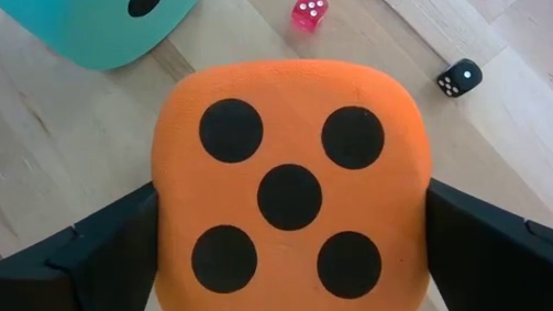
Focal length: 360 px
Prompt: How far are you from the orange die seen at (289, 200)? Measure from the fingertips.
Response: 0.016 m

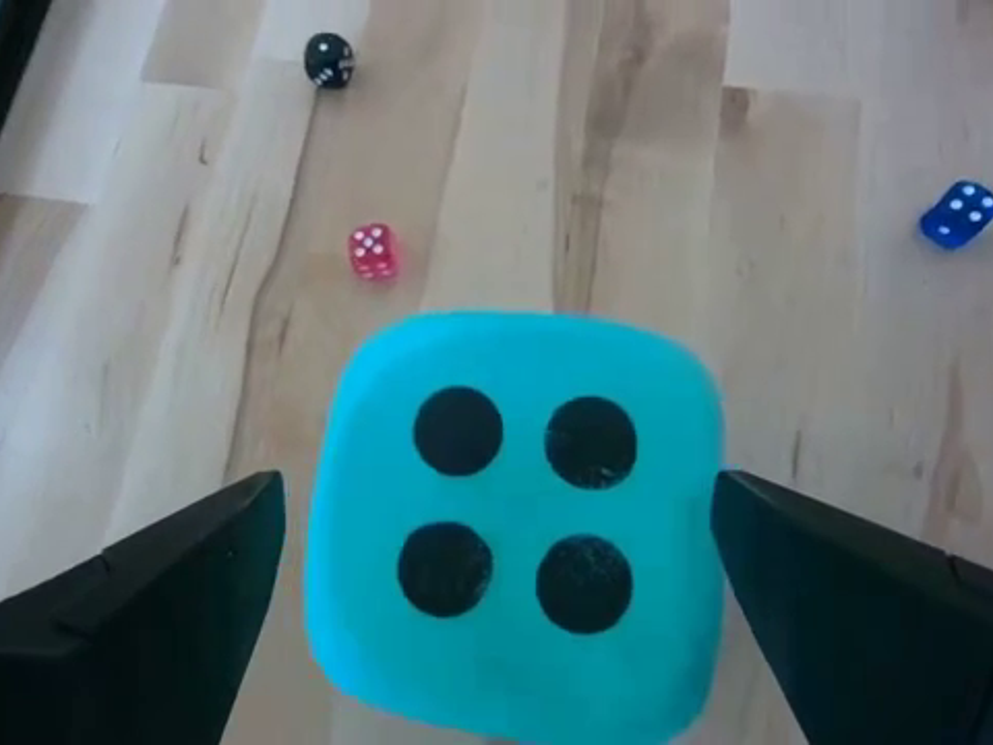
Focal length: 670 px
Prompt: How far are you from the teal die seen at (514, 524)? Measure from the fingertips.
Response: 0.015 m

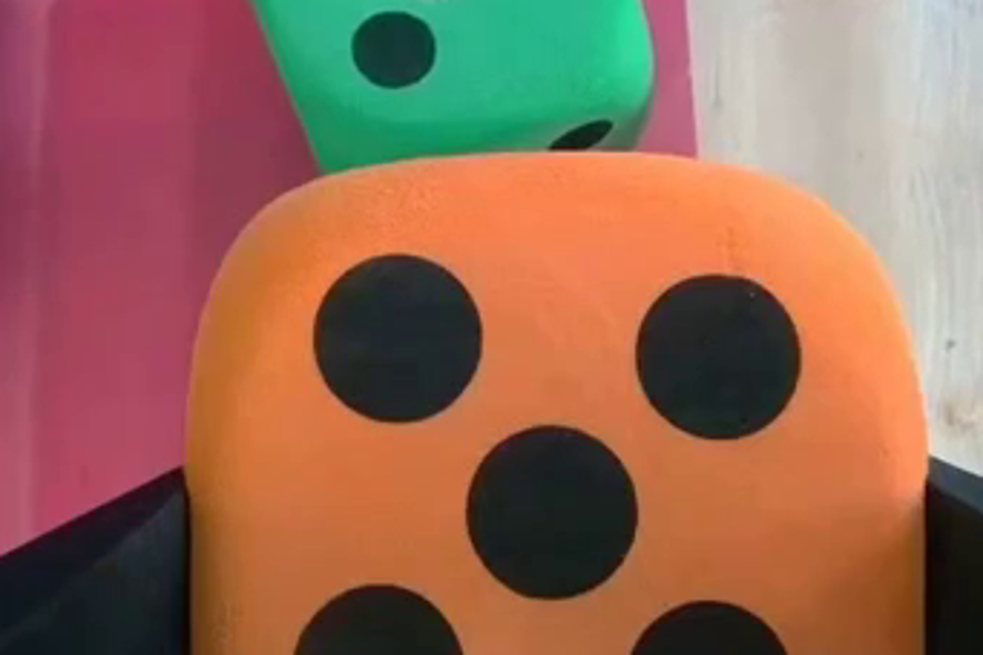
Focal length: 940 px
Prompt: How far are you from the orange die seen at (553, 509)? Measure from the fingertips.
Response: 0.013 m

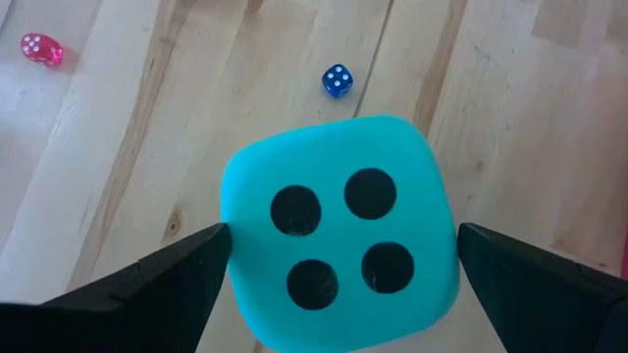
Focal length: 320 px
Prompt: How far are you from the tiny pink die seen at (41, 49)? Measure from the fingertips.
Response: 0.210 m

